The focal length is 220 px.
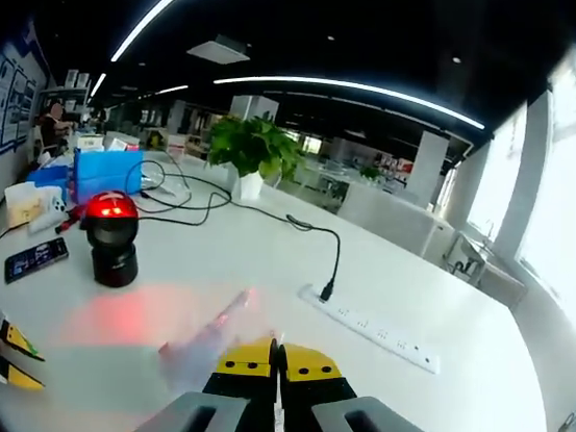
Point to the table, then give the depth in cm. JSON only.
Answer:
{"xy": [253, 260], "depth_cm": 44.3}

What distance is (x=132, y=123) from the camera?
4634mm

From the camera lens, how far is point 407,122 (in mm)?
4395

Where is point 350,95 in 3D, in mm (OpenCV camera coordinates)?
(1350, -2667, 4183)

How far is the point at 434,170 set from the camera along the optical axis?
4.233 m

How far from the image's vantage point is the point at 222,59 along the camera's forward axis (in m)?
3.326

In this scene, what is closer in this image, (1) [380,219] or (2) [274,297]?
(2) [274,297]

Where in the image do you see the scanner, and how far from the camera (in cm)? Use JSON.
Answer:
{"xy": [110, 237], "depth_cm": 23.4}

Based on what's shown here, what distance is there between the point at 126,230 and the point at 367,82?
4.084 m

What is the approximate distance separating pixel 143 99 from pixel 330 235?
260.53 inches

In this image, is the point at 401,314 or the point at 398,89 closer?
the point at 401,314

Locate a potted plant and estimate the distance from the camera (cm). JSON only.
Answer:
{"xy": [251, 150], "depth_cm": 70.1}

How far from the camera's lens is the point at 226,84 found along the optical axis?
4865 mm

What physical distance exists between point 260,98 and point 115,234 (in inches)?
230.11

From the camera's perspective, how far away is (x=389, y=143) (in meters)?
4.741

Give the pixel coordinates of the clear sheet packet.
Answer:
(202, 341)

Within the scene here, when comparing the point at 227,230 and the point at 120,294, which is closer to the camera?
the point at 120,294

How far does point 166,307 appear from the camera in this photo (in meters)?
0.255

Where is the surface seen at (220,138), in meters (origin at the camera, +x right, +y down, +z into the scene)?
(-0.216, -0.252, 0.662)

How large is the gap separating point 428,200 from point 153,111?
292.93 inches

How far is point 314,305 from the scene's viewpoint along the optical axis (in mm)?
356

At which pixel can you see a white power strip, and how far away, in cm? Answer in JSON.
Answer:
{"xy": [374, 329], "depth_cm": 32.6}
